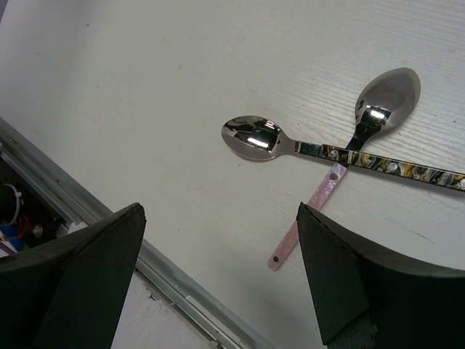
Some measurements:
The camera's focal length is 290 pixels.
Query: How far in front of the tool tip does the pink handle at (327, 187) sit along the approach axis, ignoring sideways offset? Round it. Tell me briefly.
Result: 0.07 m in the pointing direction.
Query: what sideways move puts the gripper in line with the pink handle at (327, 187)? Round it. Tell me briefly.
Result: That's 0.09 m right.
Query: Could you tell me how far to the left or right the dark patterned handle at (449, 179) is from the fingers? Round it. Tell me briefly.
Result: It's 0.16 m right.
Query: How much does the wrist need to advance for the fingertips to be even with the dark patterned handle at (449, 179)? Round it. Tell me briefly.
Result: 0.05 m in the pointing direction.
